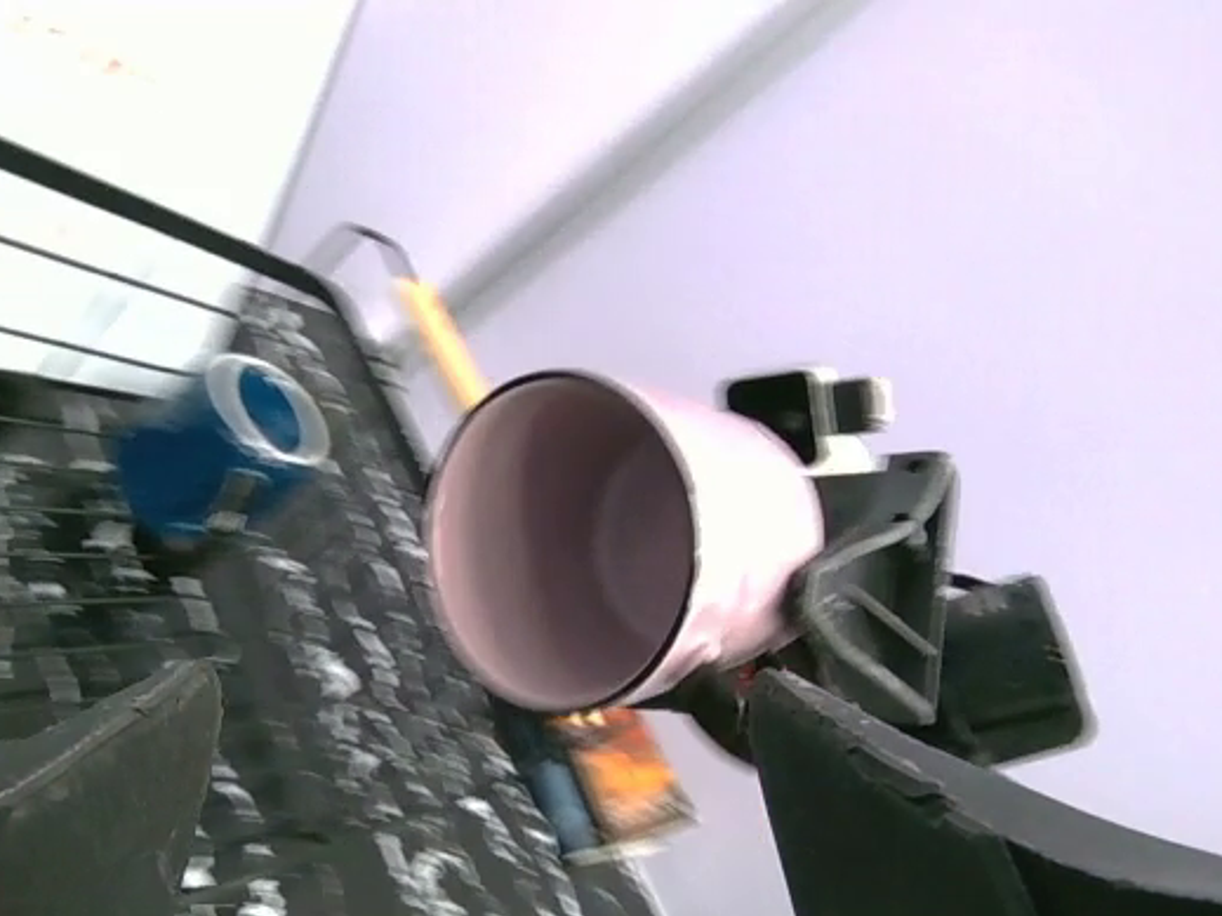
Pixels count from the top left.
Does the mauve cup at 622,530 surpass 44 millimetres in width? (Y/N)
Y
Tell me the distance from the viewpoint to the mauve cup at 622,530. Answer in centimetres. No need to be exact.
Roughly 28 centimetres
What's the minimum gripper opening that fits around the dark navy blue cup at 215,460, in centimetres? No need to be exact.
Roughly 8 centimetres
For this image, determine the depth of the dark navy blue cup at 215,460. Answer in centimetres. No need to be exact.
Roughly 48 centimetres
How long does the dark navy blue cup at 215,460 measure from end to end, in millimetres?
Roughly 118 millimetres
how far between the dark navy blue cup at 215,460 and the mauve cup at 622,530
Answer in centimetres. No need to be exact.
Roughly 27 centimetres
